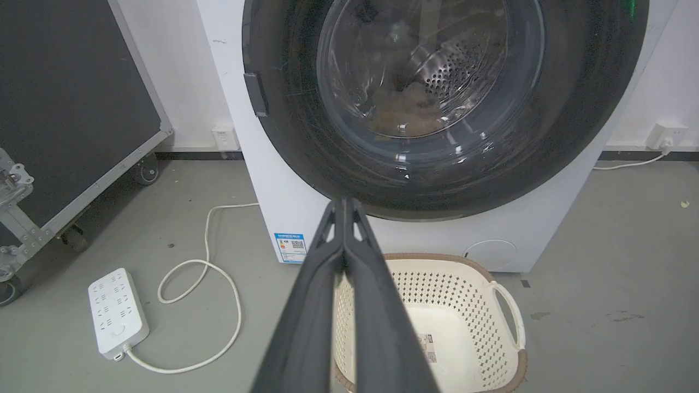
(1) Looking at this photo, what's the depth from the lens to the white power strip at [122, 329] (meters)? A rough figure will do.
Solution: Approximately 0.57 m.
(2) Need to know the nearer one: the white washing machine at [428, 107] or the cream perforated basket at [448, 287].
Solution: Going with the white washing machine.
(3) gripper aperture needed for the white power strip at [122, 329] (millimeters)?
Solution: Best guess: 112 mm.
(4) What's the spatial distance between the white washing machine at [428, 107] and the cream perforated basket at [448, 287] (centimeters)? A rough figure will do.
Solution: 37 cm
